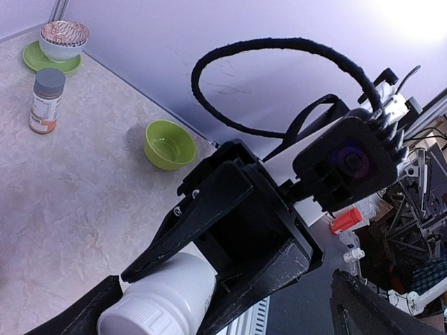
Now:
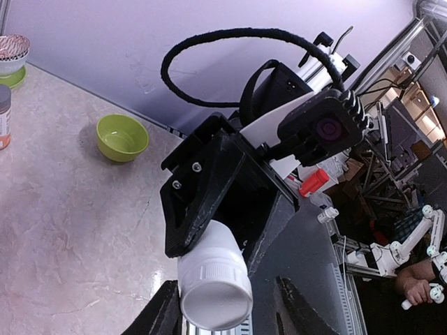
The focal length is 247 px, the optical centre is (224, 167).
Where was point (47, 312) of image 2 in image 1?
[63, 305]
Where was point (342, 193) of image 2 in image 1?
[368, 233]
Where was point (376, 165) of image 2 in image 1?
[405, 210]
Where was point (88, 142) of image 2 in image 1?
[134, 144]
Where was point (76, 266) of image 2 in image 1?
[102, 266]
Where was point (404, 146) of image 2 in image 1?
[436, 195]
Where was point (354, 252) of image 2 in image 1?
hidden
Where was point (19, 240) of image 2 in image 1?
[48, 228]
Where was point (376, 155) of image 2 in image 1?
[406, 199]
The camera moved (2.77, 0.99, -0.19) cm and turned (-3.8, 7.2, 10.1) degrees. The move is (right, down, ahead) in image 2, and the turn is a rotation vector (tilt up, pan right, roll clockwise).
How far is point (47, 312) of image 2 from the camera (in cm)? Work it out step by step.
In image 1: (63, 305)
Lens distortion: too large to triangulate
Estimated depth ≈ 22.6 cm
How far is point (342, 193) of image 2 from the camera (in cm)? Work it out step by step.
In image 1: (368, 233)
Lens distortion: too large to triangulate
Estimated depth ≈ 292.2 cm
